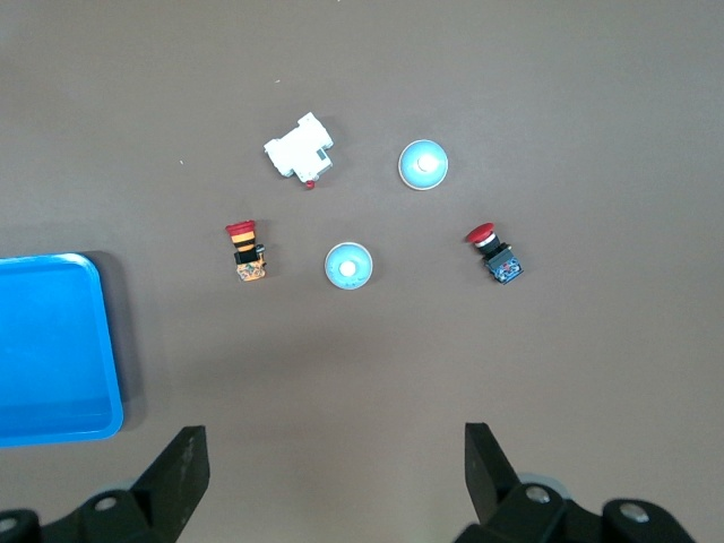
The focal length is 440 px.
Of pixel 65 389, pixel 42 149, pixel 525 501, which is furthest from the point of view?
pixel 65 389

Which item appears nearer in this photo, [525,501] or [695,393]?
[525,501]

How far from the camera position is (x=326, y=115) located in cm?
57.5

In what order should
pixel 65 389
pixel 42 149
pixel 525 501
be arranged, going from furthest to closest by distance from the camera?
pixel 65 389
pixel 42 149
pixel 525 501

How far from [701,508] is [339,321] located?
23.64 inches

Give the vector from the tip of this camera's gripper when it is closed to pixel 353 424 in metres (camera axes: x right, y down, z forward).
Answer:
(-0.005, 0.159, 0.468)

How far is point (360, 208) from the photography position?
59.1 cm

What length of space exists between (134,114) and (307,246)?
28.7cm

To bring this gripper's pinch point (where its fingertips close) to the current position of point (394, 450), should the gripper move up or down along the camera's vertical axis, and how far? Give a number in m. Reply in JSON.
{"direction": "down", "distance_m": 0.199}

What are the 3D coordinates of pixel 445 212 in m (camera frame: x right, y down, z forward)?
(0.108, -0.082, 0.589)

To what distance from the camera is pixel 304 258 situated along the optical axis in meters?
0.601

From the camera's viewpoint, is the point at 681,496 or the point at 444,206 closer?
the point at 444,206

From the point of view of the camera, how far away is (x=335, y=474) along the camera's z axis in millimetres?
644

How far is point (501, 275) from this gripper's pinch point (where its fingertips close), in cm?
45.6

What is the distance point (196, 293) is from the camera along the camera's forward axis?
23.95 inches

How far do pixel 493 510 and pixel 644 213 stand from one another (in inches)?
23.58

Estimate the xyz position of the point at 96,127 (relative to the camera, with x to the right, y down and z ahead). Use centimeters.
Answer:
(-35.7, -19.5, 57.9)

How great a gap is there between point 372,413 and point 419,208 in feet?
0.977

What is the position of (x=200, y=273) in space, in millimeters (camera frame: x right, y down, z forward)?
(-226, 0, 604)

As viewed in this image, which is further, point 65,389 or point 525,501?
point 65,389

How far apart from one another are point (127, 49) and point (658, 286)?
779 mm

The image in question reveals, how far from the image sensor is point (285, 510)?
65.3 cm

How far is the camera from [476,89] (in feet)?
1.860

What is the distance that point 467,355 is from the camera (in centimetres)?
61.5

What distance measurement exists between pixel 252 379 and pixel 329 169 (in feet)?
1.032

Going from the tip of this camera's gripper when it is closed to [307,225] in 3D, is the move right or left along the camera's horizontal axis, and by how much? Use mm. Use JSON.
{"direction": "left", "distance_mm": 67}

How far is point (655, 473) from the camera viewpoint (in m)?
0.634
